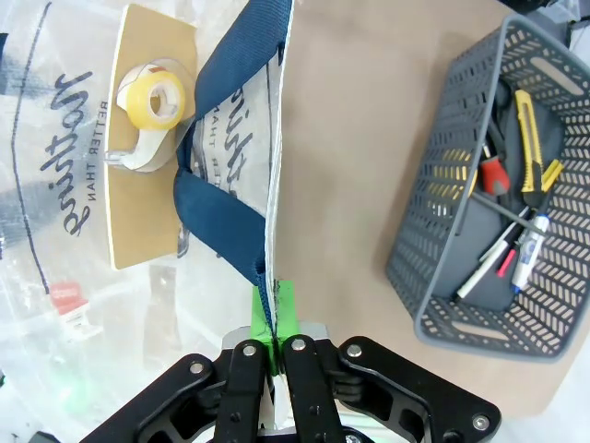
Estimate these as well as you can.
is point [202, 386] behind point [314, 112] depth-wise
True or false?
False.

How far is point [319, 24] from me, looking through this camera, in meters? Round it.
0.32 m.

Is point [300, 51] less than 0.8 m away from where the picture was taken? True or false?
True.

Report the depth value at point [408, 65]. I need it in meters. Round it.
0.34 m.

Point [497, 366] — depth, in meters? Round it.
0.42 m.

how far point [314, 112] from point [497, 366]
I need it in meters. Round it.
0.46 m.

